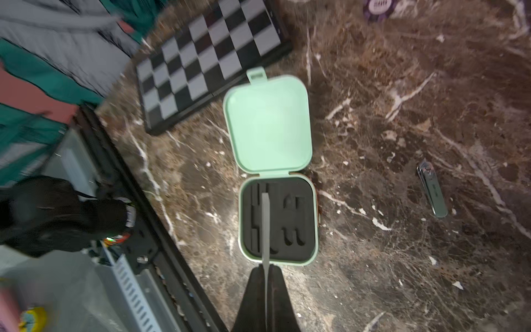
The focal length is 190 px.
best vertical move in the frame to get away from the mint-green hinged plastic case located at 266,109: down
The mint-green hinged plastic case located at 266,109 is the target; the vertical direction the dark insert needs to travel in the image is up.
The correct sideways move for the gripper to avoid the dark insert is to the left.
